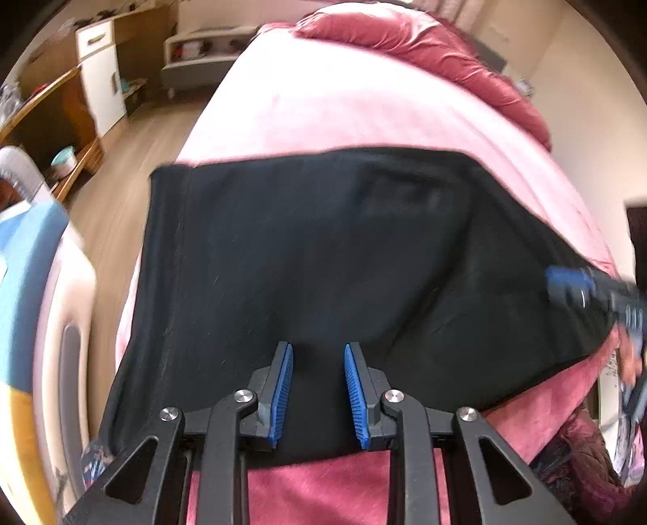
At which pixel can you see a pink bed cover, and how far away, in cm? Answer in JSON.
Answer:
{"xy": [323, 109], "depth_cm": 28.1}

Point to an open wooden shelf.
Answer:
[51, 120]

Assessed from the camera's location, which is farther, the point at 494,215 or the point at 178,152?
the point at 178,152

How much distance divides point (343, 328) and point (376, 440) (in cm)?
8.8

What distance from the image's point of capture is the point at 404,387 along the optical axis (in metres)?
0.144

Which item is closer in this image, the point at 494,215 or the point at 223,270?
the point at 223,270

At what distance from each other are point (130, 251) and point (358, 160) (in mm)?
792

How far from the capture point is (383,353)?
152mm

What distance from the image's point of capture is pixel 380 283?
167 millimetres

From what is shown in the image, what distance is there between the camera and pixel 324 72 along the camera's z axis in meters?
0.383

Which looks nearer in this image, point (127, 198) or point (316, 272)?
point (316, 272)

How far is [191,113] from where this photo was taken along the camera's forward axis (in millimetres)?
1026

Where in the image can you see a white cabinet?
(100,77)

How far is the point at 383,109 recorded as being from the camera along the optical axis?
32.1 cm

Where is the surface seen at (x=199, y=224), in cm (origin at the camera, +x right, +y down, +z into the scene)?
(-8.8, -4.3, 16.7)

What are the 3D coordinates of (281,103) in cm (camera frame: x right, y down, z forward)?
(-5.1, -24.8, 27.7)

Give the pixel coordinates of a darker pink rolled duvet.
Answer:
[425,45]

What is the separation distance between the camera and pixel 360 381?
89mm

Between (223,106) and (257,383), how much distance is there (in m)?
0.371

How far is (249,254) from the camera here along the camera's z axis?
0.161 m

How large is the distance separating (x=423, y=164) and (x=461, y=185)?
0.172 ft
